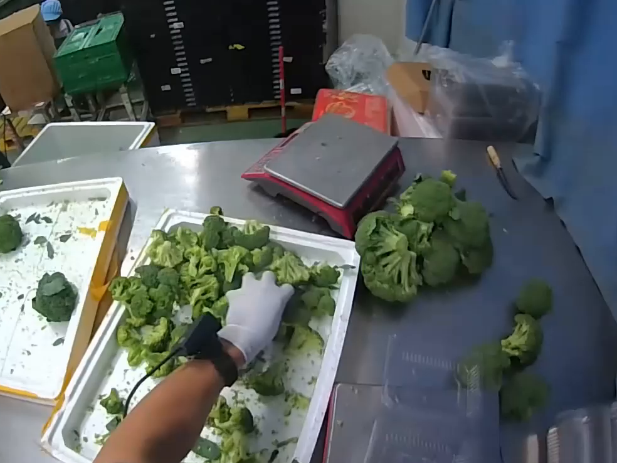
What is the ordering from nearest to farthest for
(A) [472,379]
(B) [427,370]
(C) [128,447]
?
(C) [128,447] < (A) [472,379] < (B) [427,370]

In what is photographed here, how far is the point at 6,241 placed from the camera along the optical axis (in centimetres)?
76.1

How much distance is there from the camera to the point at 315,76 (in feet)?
7.83

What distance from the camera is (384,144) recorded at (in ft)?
3.24

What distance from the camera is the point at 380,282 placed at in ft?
2.48

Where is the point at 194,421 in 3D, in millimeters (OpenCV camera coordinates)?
(-125, 226, 403)

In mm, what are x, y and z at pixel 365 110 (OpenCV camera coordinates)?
(248, -486, 1512)

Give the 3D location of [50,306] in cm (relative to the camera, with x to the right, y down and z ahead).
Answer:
(-51.0, 15.3, 63.6)

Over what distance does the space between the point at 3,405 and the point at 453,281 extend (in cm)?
103.4

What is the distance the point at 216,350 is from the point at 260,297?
0.13 meters

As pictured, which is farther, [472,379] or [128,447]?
[472,379]

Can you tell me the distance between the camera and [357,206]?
874 mm

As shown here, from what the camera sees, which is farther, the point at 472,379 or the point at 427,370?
the point at 427,370

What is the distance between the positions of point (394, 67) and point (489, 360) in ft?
4.52

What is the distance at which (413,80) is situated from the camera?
1430mm

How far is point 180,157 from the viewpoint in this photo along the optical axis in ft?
3.51

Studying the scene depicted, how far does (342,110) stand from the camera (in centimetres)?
150.6

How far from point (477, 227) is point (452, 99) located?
56.4 cm

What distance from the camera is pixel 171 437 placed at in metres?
0.35

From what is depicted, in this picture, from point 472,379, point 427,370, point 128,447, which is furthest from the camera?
point 427,370

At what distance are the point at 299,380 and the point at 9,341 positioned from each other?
637 millimetres

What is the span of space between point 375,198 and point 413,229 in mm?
186
